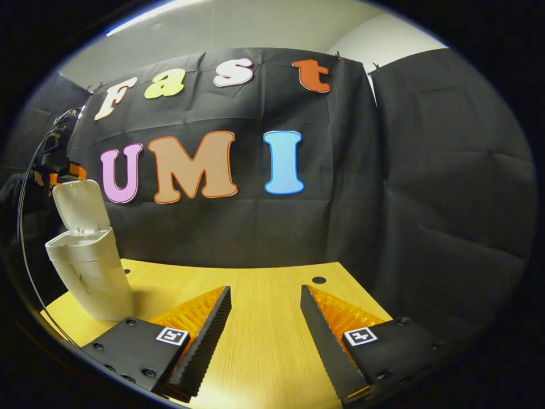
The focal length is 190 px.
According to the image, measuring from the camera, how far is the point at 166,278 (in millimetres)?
590

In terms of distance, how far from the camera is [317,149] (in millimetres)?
729

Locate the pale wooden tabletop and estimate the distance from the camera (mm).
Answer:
[256,334], 342 mm

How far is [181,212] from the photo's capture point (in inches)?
27.51

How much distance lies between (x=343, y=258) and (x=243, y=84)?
3.268 feet

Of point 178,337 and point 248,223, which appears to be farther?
point 248,223

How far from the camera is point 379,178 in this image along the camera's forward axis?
76.5 cm

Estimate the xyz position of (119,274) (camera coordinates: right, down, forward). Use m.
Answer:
(-0.426, 0.207, 0.351)

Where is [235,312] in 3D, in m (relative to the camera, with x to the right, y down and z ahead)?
(-0.101, 0.340, 0.432)

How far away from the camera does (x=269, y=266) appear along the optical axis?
29.85 inches

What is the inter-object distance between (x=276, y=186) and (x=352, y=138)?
430 mm

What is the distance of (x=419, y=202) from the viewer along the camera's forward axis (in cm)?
60.9

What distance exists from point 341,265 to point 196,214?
0.67 m

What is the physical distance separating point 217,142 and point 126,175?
0.45m

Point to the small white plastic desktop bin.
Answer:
(89, 272)

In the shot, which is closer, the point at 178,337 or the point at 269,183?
the point at 178,337

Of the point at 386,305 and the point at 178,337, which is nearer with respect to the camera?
the point at 178,337

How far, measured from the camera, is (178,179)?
681 mm

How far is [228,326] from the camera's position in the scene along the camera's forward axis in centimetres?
36.6
